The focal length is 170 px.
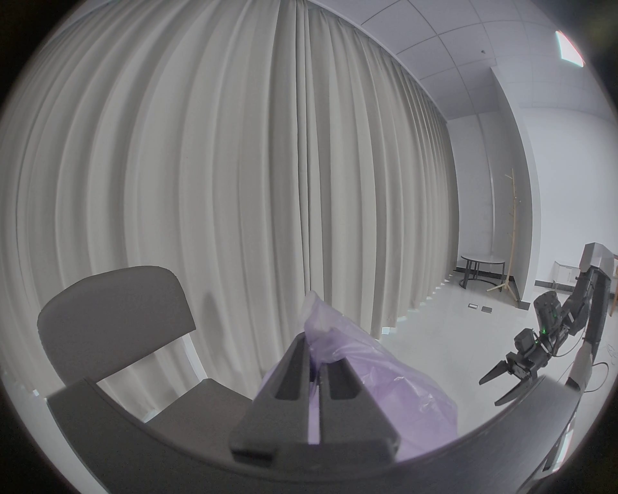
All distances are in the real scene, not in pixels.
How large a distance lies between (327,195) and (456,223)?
283.1 cm

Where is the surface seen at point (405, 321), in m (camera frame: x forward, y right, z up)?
(1.340, 0.888, -0.681)

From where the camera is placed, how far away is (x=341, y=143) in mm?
781

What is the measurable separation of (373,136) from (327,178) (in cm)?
52.8

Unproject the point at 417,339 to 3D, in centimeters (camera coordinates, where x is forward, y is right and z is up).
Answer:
(107.3, 85.1, -72.0)

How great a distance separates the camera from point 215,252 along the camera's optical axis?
525mm

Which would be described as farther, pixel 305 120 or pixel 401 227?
pixel 401 227

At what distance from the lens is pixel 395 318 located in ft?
4.03

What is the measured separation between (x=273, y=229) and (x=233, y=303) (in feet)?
1.14

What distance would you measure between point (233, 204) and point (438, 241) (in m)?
2.19

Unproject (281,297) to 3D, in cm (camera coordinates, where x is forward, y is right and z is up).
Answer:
(73.8, -13.0, -22.6)

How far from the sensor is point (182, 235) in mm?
541

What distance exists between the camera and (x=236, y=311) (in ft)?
2.02

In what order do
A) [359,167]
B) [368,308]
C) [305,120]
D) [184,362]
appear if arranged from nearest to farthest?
[184,362]
[305,120]
[359,167]
[368,308]

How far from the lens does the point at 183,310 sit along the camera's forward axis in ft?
1.19

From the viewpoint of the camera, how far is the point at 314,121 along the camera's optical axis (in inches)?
26.40

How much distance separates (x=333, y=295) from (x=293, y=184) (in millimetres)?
577

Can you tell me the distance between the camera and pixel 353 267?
3.093 feet

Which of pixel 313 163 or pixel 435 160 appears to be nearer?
pixel 313 163

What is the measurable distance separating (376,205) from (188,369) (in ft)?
4.27

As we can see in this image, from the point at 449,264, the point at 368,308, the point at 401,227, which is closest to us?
the point at 368,308

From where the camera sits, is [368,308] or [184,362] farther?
[368,308]

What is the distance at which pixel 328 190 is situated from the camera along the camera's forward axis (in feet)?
2.62
